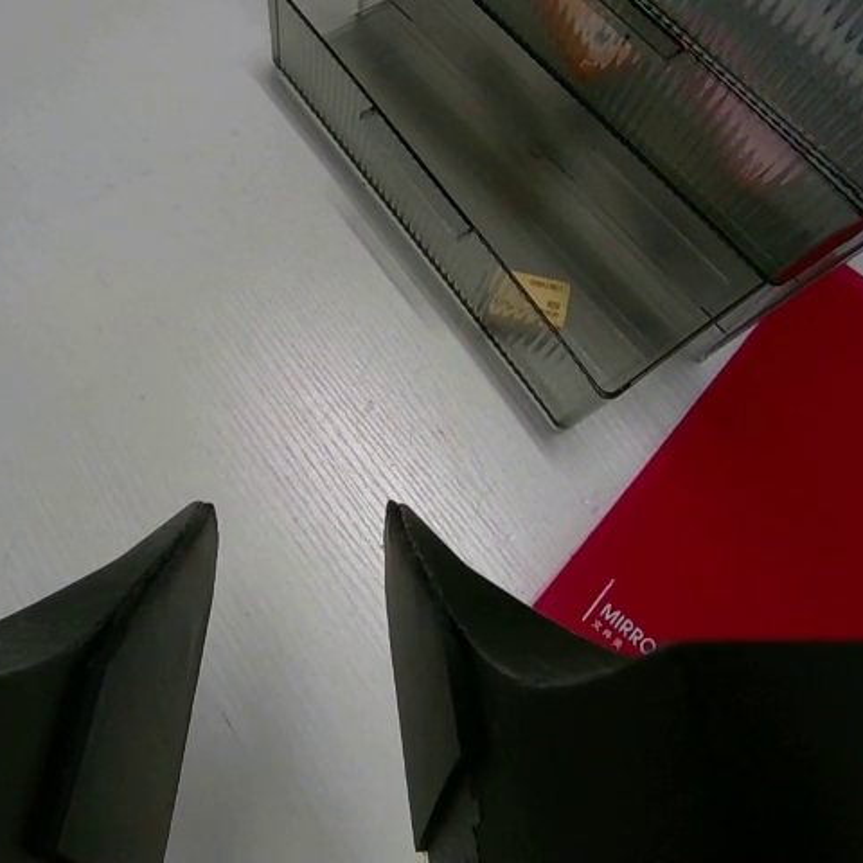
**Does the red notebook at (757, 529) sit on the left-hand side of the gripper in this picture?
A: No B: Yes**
A: No

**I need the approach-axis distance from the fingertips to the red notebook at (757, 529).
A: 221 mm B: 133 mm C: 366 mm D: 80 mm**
D: 80 mm

